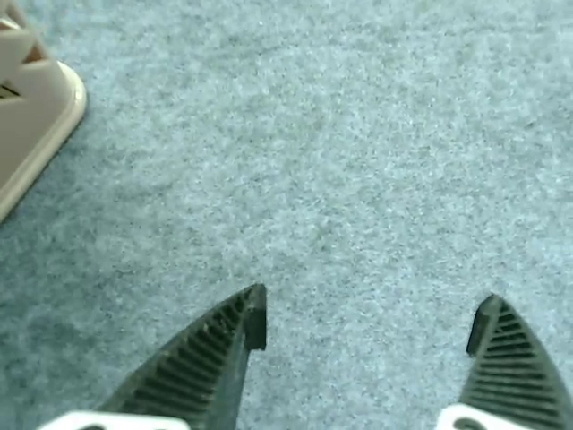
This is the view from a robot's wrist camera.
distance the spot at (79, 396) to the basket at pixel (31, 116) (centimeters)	10.2
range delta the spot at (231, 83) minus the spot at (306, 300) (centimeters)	2.5
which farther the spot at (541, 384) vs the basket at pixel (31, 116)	basket at pixel (31, 116)
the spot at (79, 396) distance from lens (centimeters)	14.1
